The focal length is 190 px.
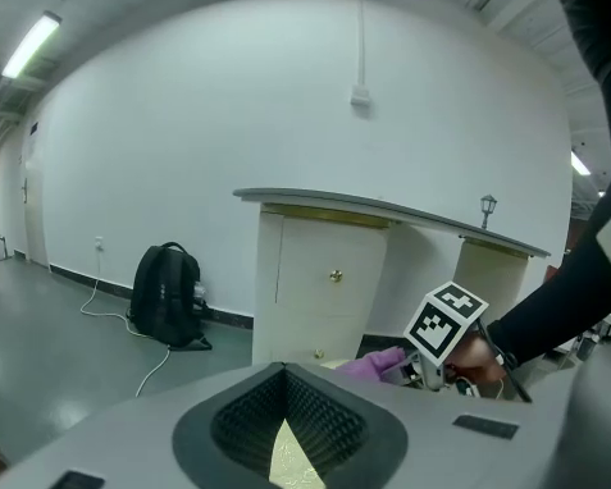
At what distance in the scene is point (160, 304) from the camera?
0.813 metres

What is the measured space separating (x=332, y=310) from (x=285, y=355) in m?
0.200

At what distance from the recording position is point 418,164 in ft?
2.918

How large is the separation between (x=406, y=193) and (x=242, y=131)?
0.868 meters

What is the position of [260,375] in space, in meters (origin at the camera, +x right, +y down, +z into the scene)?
(-0.022, 0.066, 0.082)

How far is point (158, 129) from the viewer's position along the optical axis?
34.74 inches

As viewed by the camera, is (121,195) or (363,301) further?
(121,195)

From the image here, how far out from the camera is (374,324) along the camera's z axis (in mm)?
1024

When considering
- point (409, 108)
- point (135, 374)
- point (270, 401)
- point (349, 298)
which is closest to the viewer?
point (270, 401)

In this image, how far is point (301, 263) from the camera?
432 mm

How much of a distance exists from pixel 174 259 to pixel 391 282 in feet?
3.604

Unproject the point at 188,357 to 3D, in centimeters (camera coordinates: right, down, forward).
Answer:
(-56.1, 54.4, 73.8)

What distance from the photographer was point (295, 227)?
1.407ft

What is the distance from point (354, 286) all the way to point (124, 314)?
4.661 ft

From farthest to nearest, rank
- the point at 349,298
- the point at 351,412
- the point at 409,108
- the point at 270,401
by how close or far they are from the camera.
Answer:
1. the point at 409,108
2. the point at 349,298
3. the point at 270,401
4. the point at 351,412

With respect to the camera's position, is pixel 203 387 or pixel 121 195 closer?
pixel 203 387

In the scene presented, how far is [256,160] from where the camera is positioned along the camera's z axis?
2.965 feet

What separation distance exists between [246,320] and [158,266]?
1.881ft

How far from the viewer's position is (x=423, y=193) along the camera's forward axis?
2.985ft

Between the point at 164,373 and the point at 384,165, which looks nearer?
the point at 164,373

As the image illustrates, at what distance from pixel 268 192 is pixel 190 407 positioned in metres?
0.356

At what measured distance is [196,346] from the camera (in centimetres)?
81.5

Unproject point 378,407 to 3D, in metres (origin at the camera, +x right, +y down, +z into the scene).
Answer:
(0.029, 0.060, 0.056)
